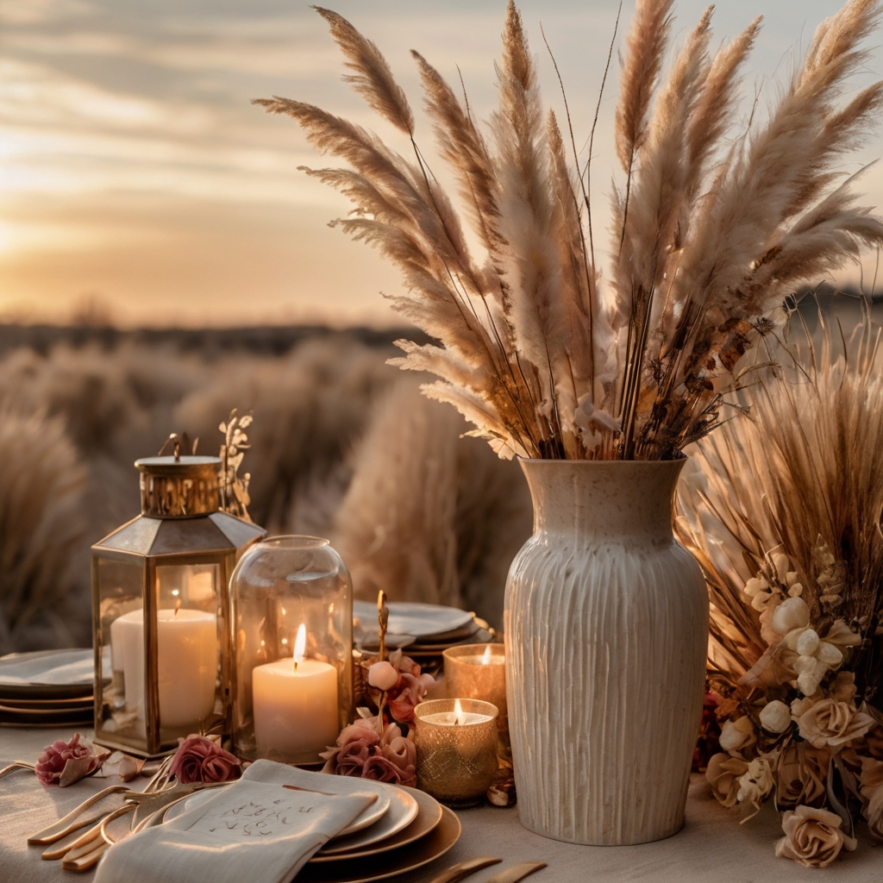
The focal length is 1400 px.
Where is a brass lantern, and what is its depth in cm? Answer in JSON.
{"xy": [166, 610], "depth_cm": 134.6}
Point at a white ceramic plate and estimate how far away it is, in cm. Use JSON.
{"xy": [325, 787], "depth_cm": 112.6}
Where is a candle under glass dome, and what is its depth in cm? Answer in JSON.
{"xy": [291, 649], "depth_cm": 133.4}
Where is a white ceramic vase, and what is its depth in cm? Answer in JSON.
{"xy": [603, 654], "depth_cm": 112.1}
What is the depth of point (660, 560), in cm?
113.7
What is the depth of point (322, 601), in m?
1.316
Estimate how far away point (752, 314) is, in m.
1.143
